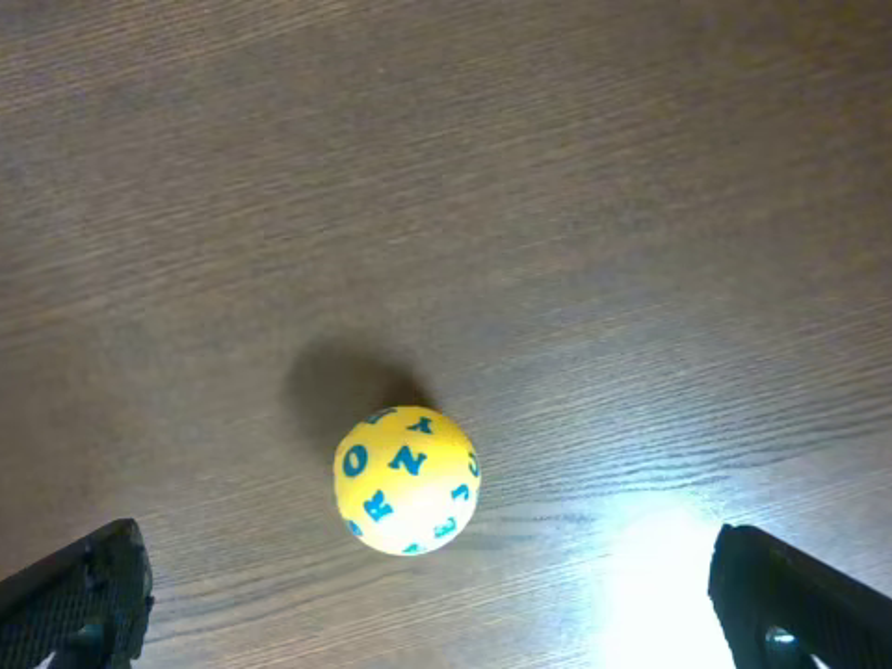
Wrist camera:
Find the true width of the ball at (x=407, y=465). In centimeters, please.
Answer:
6.2 centimeters.
